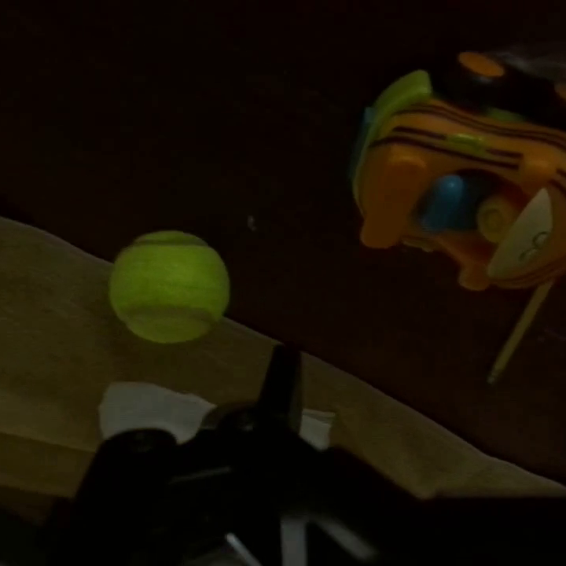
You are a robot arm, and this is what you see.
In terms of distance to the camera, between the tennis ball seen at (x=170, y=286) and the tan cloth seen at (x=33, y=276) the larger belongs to the tan cloth.
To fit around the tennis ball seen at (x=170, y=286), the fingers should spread 6.0 centimeters.
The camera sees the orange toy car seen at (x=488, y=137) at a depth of 22.7 centimeters.
